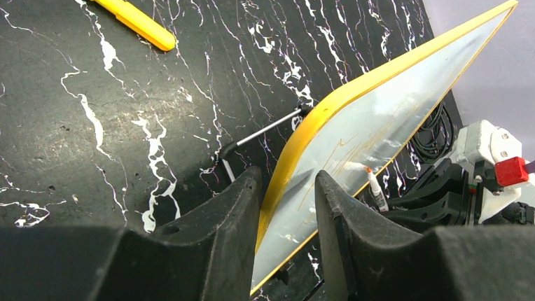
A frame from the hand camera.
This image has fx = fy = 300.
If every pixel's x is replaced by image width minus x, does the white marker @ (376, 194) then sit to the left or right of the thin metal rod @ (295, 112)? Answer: left
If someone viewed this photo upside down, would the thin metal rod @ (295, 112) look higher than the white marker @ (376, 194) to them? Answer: no
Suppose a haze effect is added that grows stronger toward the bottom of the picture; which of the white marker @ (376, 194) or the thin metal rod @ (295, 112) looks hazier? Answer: the white marker
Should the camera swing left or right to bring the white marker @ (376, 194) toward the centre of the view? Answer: right
